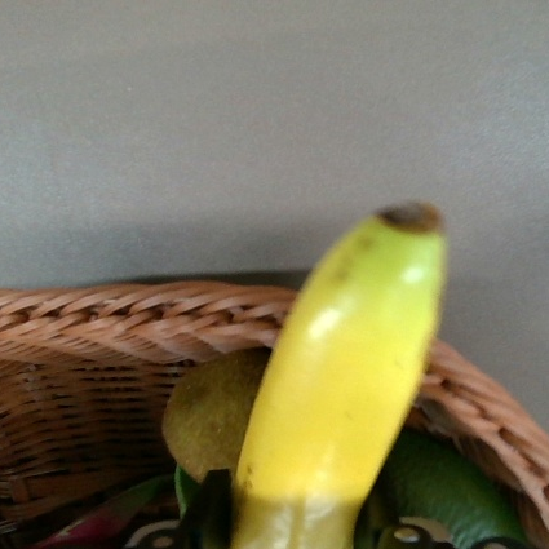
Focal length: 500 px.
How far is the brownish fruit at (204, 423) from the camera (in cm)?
17.5
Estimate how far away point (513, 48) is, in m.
0.19
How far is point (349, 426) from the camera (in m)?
0.12
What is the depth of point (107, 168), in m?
0.22
